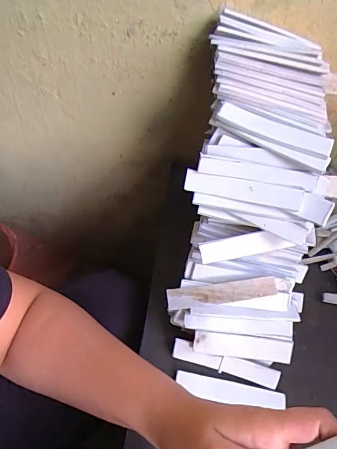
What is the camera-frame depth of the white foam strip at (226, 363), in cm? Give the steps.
Edges: (173, 347), (279, 381)
Physical size across the line of sight ≈ 11.1 cm
Size in the image = sqrt((279 - 173)^2 + (381 - 347)^2) = 111 px
Focal length ≈ 360 px
Distance = focal length * physical size / size in the image = 360 * 11.1 / 111 = 36.0 cm
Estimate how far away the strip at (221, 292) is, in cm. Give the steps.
Edges: (167, 301), (276, 285)
Physical size across the line of sight ≈ 10.8 cm
Size in the image = sqrt((276 - 167)^2 + (301 - 285)^2) = 110 px
Distance = focal length * physical size / size in the image = 360 * 10.8 / 110 = 35.3 cm
